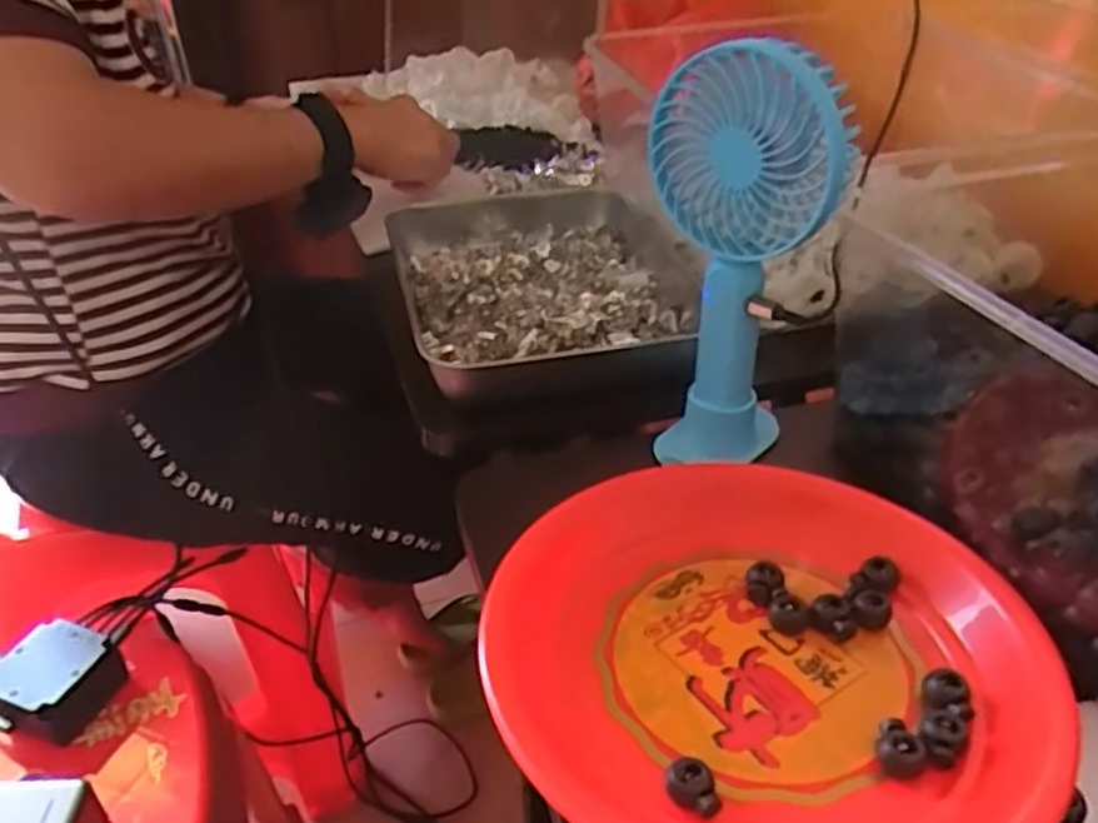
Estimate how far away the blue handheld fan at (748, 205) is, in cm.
44.8
